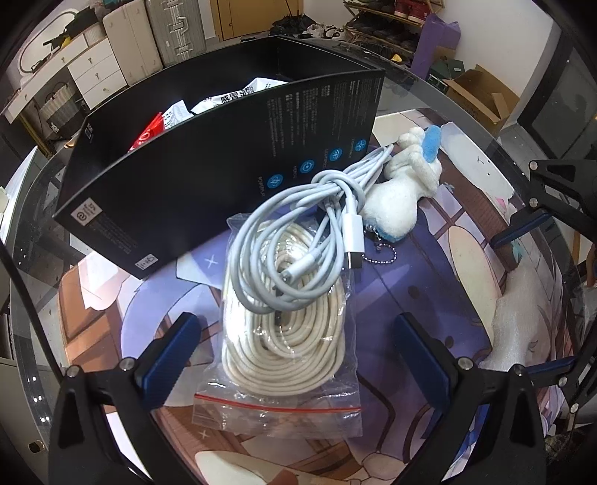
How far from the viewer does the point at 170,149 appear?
0.07m

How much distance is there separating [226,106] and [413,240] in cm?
12.8

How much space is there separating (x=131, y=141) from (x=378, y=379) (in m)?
0.24

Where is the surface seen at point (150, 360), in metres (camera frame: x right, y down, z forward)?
(-0.055, 0.042, 0.065)

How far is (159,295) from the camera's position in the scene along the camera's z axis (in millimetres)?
116

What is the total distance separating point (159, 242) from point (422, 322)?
0.496 feet

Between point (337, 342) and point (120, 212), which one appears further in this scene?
point (337, 342)

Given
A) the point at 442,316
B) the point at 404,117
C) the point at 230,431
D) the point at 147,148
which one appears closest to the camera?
the point at 147,148

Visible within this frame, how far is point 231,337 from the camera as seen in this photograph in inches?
3.58

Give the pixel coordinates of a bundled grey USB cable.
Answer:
(299, 239)

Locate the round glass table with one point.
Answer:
(466, 123)

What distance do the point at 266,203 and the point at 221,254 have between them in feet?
0.17

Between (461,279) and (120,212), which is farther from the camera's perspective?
(461,279)

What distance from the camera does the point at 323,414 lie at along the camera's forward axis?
87 mm

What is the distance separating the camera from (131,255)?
0.10 metres

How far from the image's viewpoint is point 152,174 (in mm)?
73

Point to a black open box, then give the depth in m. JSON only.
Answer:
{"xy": [209, 179], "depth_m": 0.094}

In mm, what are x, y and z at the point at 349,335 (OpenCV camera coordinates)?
(25, 42, 103)

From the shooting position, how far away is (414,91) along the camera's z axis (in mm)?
251

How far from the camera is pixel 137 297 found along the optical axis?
0.12 m
